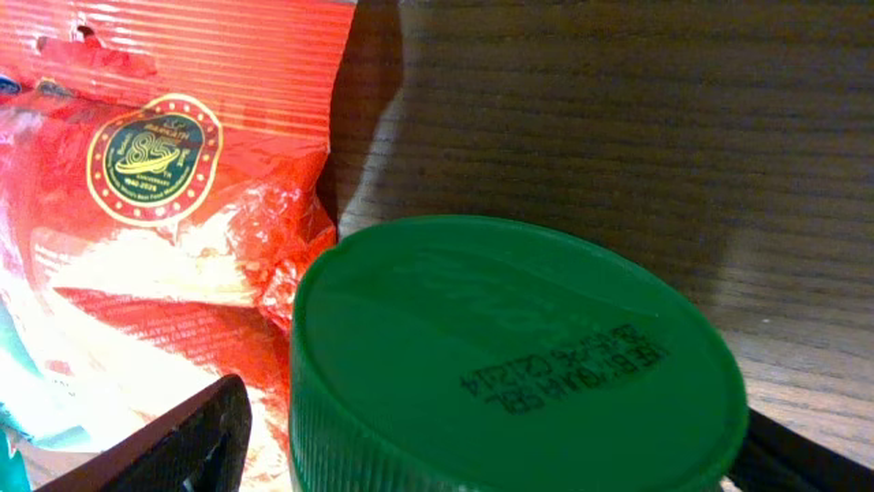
> In this image, is the green lid at pixel column 512, row 362 less than 1.6 cm from the tips of the fingers?
No.
